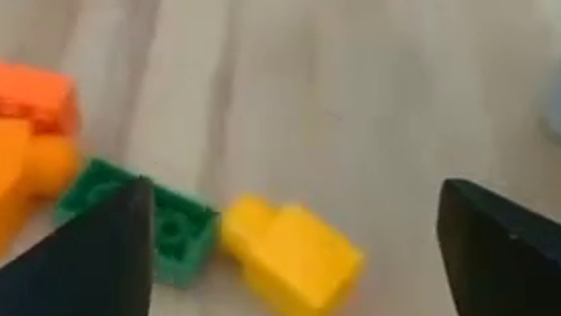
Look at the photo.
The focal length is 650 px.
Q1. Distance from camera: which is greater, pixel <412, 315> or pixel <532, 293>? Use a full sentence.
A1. Comparing pixel <532, 293> and pixel <412, 315>, the more distant object is pixel <412, 315>.

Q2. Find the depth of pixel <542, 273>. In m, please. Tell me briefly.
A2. The range from the camera to pixel <542, 273> is 0.080 metres.

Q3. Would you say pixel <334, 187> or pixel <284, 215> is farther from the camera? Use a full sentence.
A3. Comparing pixel <334, 187> with pixel <284, 215>, the object at greater depth is pixel <334, 187>.

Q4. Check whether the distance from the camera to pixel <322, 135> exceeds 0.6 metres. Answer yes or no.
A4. No

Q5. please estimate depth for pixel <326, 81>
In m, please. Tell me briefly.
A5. The camera's distance to pixel <326, 81> comes out to 0.351 metres.

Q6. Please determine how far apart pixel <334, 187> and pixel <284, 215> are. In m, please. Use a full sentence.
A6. Measured in 3D, the distance from pixel <334, 187> to pixel <284, 215> is 0.053 metres.

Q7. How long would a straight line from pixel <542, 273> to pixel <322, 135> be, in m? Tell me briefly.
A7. distance from pixel <542, 273> to pixel <322, 135> is roughly 0.250 metres

